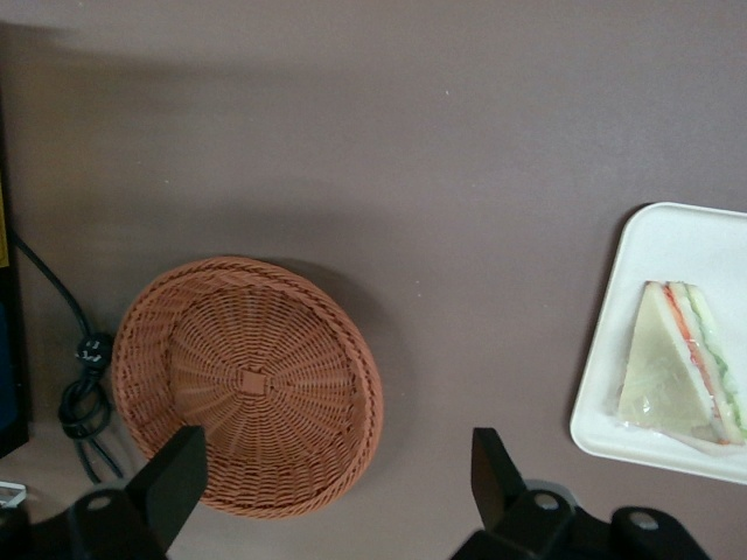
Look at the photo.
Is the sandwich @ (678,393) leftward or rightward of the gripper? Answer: I'd say right.
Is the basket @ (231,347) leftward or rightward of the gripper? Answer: I'd say left.
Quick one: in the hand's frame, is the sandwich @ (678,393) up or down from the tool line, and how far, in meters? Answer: Move 0.104m down.
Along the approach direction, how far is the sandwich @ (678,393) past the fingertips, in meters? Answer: About 0.276m along the axis.
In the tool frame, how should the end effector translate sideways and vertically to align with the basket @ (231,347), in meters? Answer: It's 0.146m left and 0.071m down in the gripper's frame.
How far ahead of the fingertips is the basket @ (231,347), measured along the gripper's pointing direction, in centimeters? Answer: Around 33.1cm forward.
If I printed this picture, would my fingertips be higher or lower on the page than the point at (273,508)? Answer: In the picture, the fingertips appear higher than the point at (273,508).
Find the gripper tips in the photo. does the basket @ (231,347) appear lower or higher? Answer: In the photo, the basket @ (231,347) appears higher than the gripper tips.
